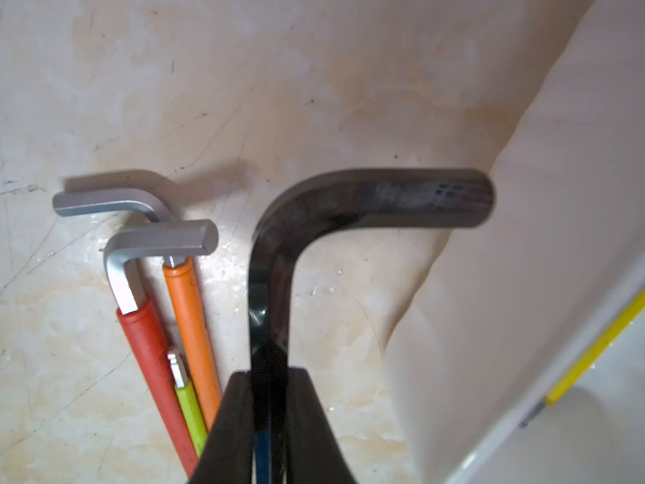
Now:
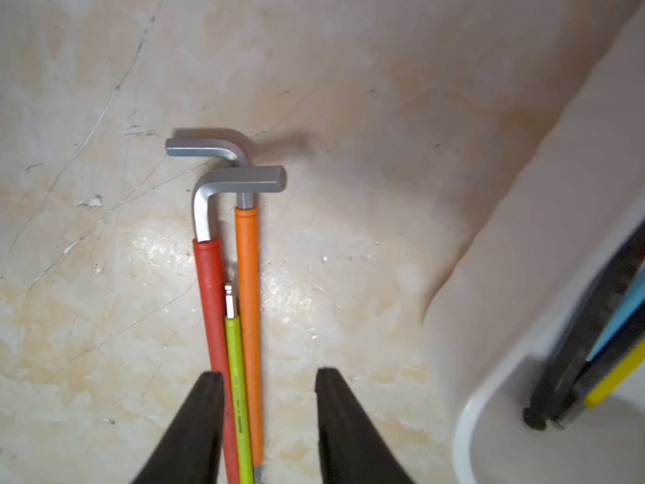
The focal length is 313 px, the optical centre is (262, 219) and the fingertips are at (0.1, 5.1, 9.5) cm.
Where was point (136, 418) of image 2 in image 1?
out of view
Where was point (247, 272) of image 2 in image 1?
[191, 334]
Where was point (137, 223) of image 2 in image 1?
[43, 296]
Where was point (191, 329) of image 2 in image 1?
[140, 396]
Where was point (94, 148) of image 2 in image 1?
out of view
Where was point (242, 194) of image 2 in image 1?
[165, 255]
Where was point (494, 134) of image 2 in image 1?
[460, 136]
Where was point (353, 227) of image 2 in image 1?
[309, 260]
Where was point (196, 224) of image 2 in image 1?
[116, 295]
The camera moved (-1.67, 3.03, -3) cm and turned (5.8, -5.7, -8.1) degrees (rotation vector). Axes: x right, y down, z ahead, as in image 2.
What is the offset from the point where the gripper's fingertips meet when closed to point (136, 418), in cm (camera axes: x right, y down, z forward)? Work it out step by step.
In image 1: out of view, so can't triangulate
Estimated depth ~ 20.8 cm
Right of the camera ~ -8.4 cm
Down from the camera ~ 12.4 cm
Offset = (right, down, depth) - fingertips = (-8.4, 12.4, 20.8) - (0.1, 5.1, 9.5) = (-8.5, 7.3, 11.3) cm
Is that point where the fingertips would close? no
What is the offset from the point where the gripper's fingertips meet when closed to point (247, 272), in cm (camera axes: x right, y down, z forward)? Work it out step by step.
In image 1: (191, 334)
Lens distortion: small
With the camera's turn undone = (191, 334) rotated by (-5.8, 5.7, 8.1) degrees = (203, 359)
Parallax in y = 359 - 272 = 87 px
Pixels from centre = 359 - 219 = 140 px
Depth = (focal length * move down - pixels from centre * move ahead) / parallax = (313 * 3.03 - 140 * (-3)) / 87 = (948.39 - (-420)) / 87 = 1368.39 / 87 = 15.7 cm
Right of the camera ~ -0.8 cm
Down from the camera ~ 2.5 cm
Offset = (right, down, depth) - fingertips = (-0.8, 2.5, 15.7) - (0.1, 5.1, 9.5) = (-0.9, -2.6, 6.2) cm
Is that point where the fingertips would close? no
